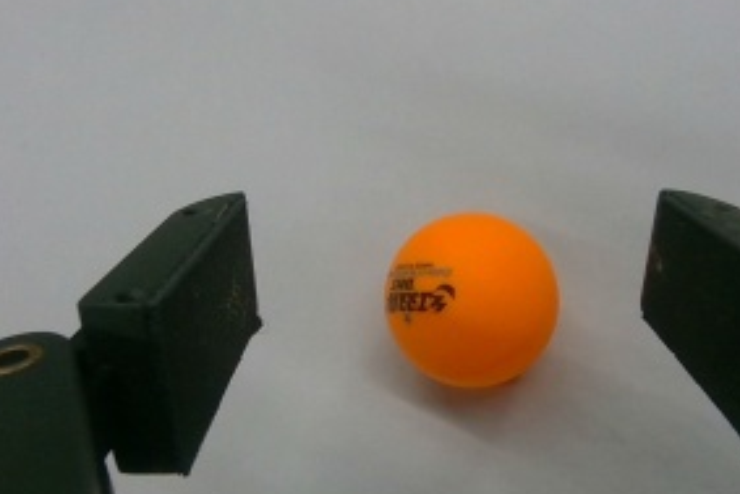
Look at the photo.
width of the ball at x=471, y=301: 3.7 cm
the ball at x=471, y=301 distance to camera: 11.3 cm
